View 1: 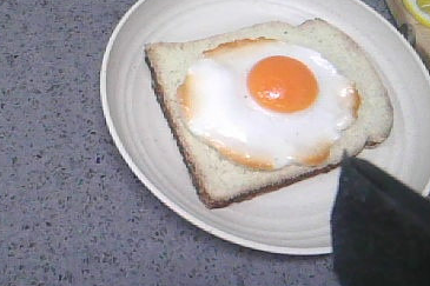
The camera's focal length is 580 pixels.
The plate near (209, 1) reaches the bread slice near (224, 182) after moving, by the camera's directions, 0 inches to the right, 4 inches down and 3 inches back.
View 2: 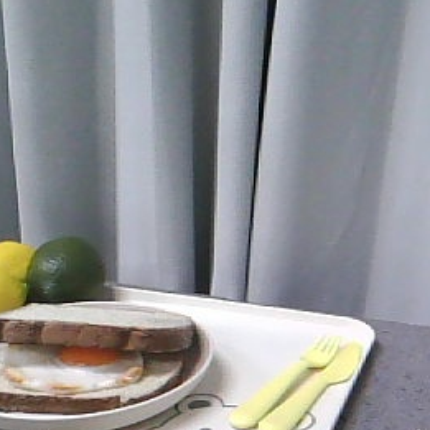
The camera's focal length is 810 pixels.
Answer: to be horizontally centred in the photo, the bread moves right.
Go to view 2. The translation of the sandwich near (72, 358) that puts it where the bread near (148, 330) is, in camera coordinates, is 2 inches to the right, 1 inch up and 0 inches back.
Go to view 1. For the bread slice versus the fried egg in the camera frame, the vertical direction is down.
